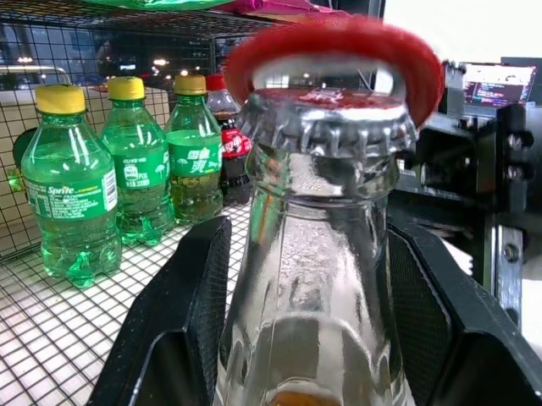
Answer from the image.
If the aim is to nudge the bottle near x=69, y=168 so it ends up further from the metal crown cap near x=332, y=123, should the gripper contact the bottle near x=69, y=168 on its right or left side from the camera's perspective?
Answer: right
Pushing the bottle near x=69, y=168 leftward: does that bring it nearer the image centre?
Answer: no
